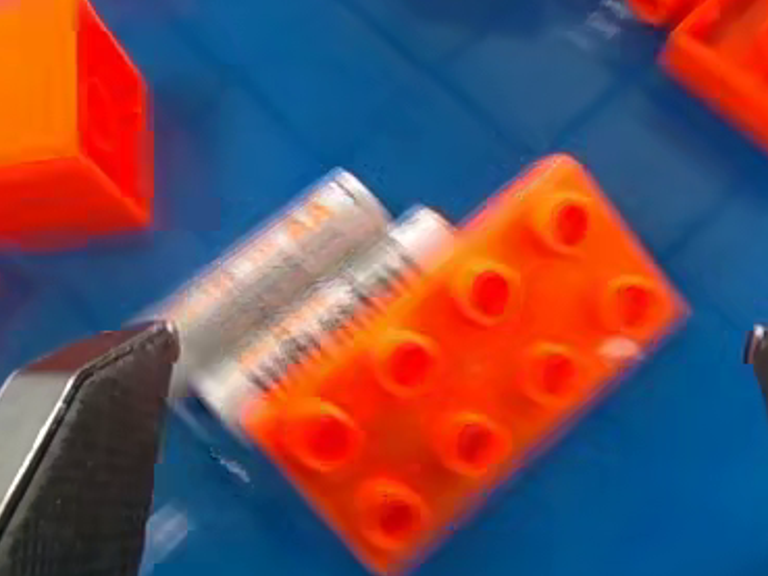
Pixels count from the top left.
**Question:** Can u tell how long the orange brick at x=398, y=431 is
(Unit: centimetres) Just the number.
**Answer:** 6.1

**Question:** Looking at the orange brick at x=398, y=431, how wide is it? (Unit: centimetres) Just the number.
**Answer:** 2.9

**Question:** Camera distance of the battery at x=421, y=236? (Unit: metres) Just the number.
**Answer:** 0.125

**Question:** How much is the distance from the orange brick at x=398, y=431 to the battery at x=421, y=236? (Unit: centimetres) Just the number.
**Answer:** 3.0

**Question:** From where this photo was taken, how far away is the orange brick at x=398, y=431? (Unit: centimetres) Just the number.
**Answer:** 11.6

